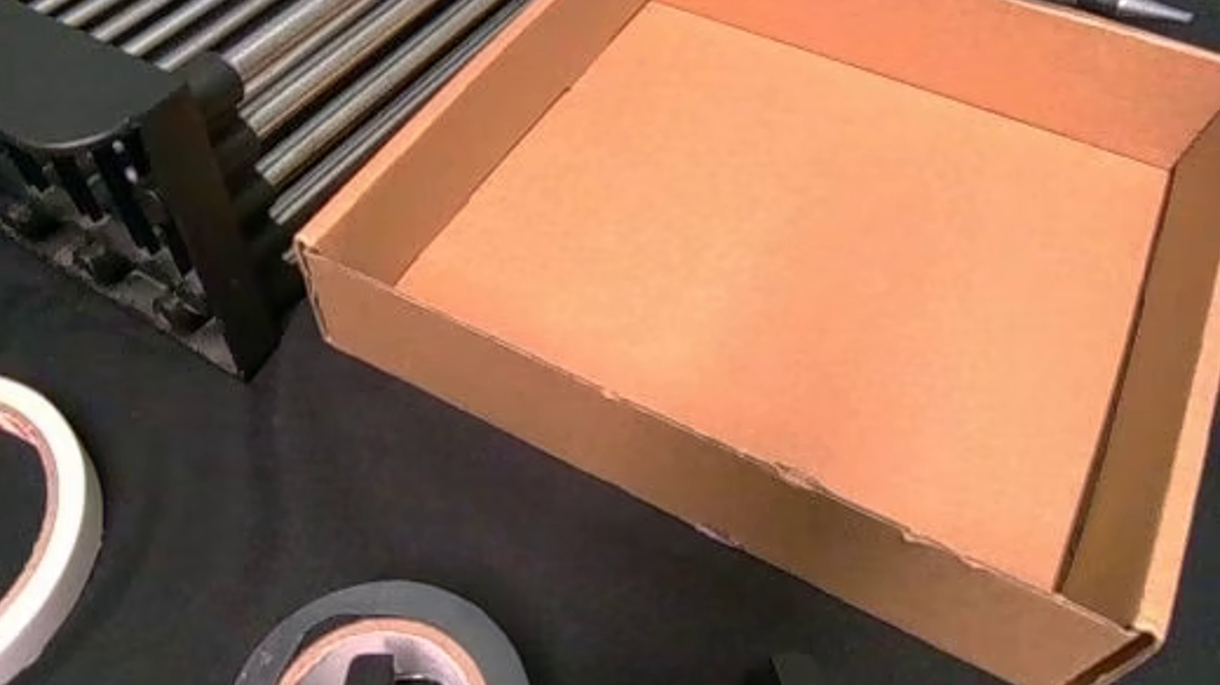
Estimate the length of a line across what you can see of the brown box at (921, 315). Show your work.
Real size ≈ 20.2 cm
Edge pixels: (380, 153), (1214, 403)
Size in the image = √((1214 − 380)² + (403 − 153)²) = 871 px
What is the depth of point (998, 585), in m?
0.18
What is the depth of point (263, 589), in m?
0.21
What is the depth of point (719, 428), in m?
0.24
